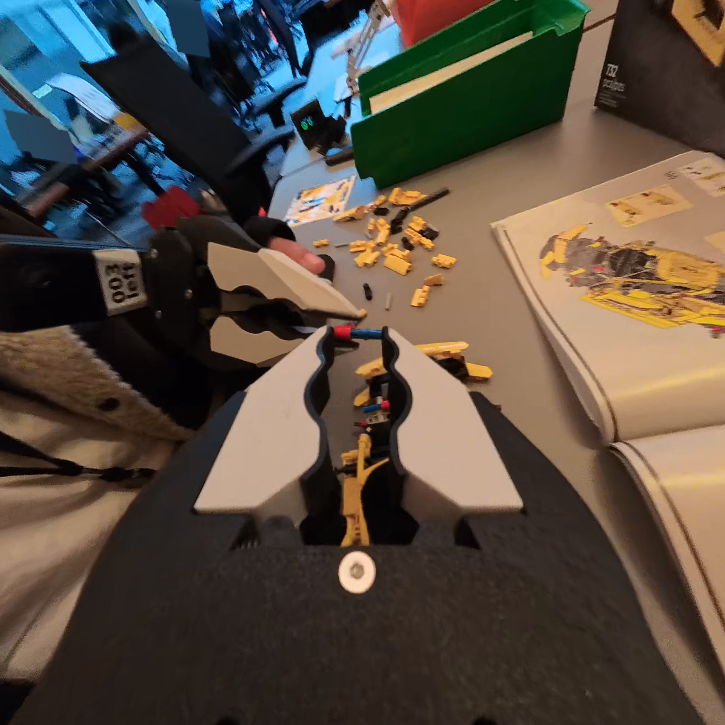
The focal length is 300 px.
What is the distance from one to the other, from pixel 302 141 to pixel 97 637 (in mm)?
958

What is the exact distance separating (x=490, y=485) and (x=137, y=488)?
0.372 m

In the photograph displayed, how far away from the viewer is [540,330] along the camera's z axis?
26.3 cm

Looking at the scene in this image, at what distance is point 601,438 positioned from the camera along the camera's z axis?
0.205 meters

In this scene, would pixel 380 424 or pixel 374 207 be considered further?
pixel 374 207

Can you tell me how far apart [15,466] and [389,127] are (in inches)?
21.09

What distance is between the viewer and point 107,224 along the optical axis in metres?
3.692

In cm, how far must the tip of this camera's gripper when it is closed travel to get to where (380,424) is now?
11.5

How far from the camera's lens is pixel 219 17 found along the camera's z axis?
3.525 meters

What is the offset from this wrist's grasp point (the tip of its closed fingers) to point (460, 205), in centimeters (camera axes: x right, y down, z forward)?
(12.8, -18.8, 24.3)

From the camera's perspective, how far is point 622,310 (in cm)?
23.1

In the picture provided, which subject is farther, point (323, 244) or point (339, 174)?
point (339, 174)

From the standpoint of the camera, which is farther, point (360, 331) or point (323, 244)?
point (323, 244)

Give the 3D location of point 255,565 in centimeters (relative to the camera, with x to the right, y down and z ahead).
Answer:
(-1.8, 3.4, 5.0)

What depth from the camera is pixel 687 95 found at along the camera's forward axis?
28.9 cm

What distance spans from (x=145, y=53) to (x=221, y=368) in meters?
1.332

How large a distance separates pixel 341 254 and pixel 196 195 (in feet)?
11.960

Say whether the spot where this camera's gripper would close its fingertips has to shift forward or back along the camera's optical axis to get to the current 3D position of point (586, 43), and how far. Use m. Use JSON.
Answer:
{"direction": "forward", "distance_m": 0.335}

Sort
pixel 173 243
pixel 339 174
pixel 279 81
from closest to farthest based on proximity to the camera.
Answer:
pixel 173 243 → pixel 339 174 → pixel 279 81

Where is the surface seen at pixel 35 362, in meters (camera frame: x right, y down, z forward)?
(-0.266, 0.000, 0.248)

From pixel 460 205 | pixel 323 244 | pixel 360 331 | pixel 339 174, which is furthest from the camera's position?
pixel 339 174

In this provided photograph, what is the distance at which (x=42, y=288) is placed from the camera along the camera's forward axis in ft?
0.493

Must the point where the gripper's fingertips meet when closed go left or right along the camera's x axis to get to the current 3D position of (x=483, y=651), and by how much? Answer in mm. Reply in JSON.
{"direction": "right", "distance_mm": 17}

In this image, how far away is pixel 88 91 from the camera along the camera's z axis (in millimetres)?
2875

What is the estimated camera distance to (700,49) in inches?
10.51

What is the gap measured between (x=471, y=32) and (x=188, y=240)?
597 millimetres

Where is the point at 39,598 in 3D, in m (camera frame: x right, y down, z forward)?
(-0.237, 0.173, 0.223)
